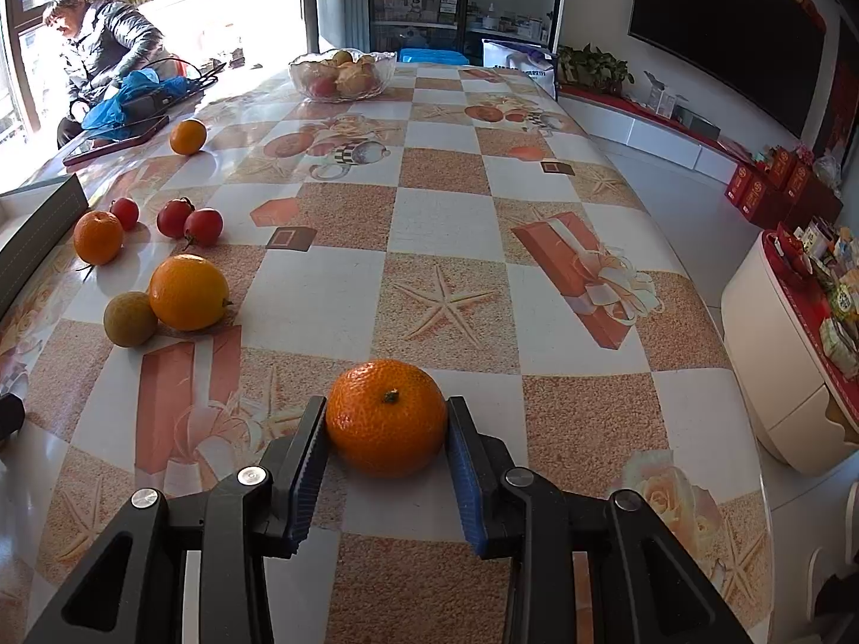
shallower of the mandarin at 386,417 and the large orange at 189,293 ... The mandarin.
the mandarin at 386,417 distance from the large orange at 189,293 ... 9.5 centimetres.
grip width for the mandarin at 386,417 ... 3.5 centimetres.
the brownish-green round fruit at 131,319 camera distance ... 13.1 centimetres.
